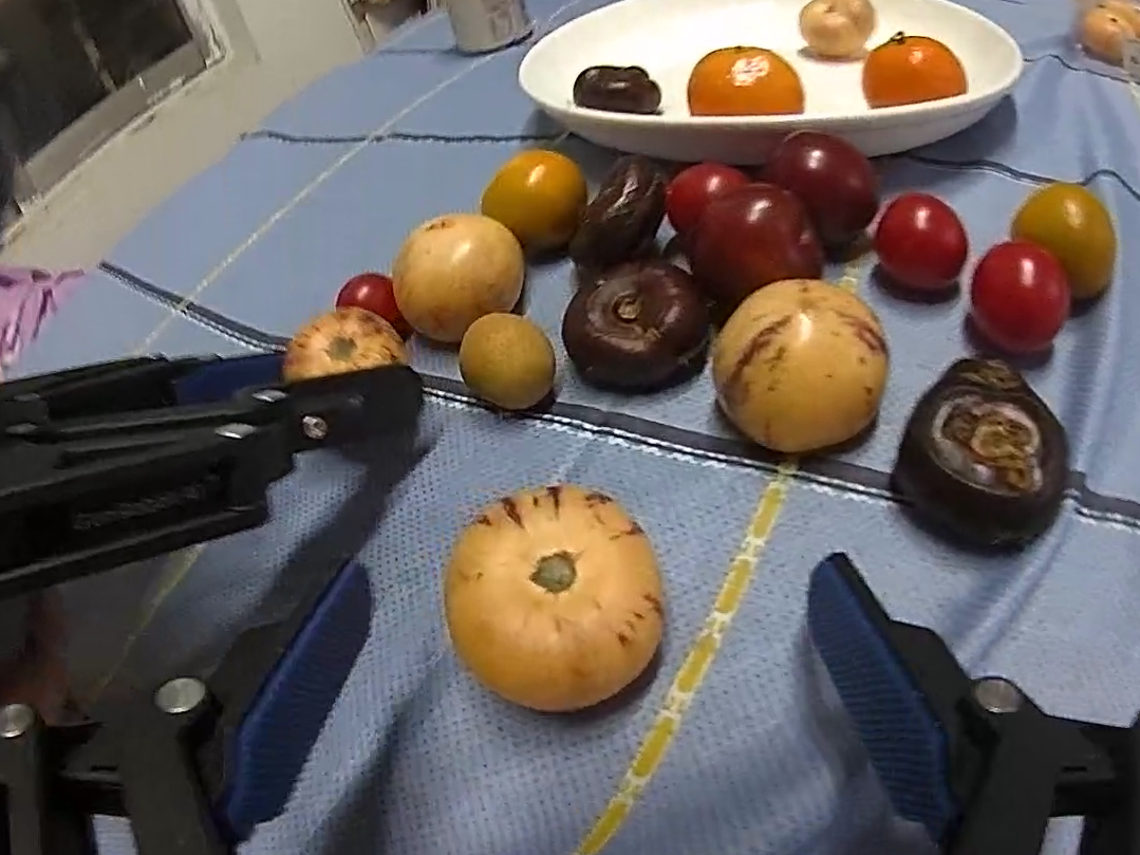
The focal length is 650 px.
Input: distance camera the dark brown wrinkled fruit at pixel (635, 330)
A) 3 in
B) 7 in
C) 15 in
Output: B
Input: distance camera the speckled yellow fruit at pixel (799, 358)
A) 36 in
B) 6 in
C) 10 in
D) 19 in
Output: B
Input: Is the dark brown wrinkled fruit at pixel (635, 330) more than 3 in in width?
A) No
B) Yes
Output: A
